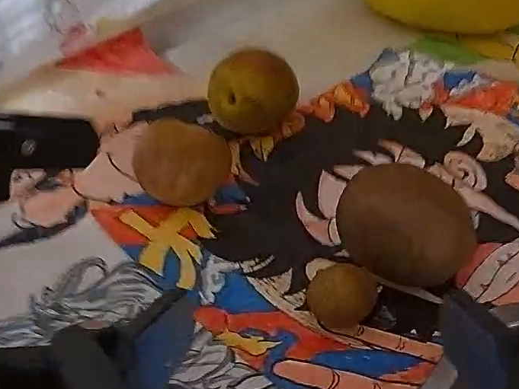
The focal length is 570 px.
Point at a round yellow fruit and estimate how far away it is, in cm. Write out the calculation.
Pixel: (252, 87)
Opposite edges: (208, 92), (299, 92)
Apparent size = 299 - 208 = 91 px
Physical size ≈ 5.3 cm
Distance from the camera = focal length × physical size / apparent size = 570 × 5.3 / 91 = 33.2 cm
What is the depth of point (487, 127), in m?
0.350
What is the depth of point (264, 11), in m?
0.499
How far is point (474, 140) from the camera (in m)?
0.345
